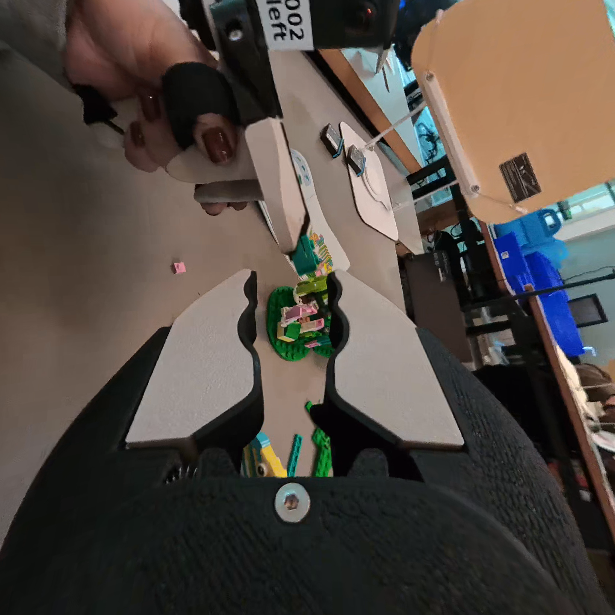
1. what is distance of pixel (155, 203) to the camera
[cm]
Approximately 23.1cm
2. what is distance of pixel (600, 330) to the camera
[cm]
Approximately 303.4cm
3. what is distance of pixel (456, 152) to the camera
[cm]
Approximately 49.1cm
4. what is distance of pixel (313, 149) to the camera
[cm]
Approximately 46.3cm
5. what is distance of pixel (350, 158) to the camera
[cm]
Approximately 53.6cm
